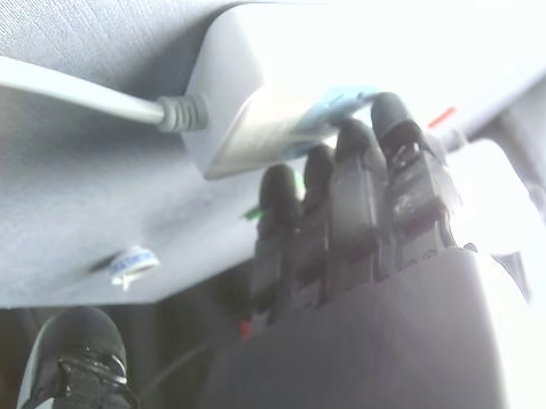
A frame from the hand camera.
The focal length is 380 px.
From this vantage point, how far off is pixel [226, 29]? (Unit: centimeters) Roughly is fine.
12 cm

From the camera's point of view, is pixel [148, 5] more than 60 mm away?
Yes

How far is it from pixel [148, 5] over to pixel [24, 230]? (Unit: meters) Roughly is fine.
0.15 m

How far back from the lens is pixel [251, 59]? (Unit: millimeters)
115 mm

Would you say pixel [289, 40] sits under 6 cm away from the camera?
No

